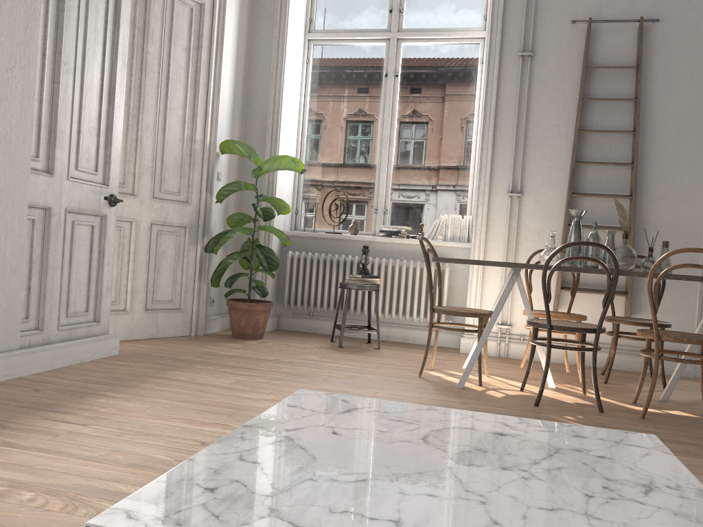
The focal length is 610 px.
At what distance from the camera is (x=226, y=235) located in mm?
4876

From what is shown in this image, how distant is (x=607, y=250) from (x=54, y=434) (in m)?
2.74

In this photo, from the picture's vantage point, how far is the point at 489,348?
201 inches

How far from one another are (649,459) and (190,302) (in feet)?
13.8

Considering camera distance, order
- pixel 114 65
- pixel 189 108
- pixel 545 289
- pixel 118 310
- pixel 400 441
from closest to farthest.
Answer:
pixel 400 441 → pixel 545 289 → pixel 114 65 → pixel 118 310 → pixel 189 108

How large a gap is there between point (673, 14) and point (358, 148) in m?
2.83

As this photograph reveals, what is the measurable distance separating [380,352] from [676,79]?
317 cm

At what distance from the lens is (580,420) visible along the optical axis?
309cm

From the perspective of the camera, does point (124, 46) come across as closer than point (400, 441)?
No

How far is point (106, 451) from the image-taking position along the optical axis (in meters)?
2.14

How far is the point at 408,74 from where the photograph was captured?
19.0 ft

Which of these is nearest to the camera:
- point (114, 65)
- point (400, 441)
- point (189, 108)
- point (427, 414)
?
point (400, 441)

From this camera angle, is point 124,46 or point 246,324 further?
point 246,324

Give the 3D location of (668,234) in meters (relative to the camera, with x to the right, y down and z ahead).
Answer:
(2.50, -0.27, 4.80)

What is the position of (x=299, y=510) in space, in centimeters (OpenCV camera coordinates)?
(-7, 33, 83)

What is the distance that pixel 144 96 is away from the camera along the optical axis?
14.7ft

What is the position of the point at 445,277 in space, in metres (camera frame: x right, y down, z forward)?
(0.82, 0.08, 5.29)

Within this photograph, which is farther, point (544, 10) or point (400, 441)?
point (544, 10)

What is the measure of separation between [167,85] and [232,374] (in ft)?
7.82

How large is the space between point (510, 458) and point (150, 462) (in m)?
1.38

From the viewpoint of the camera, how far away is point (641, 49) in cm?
475

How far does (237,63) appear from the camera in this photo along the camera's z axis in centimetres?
541

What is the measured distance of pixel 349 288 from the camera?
499cm
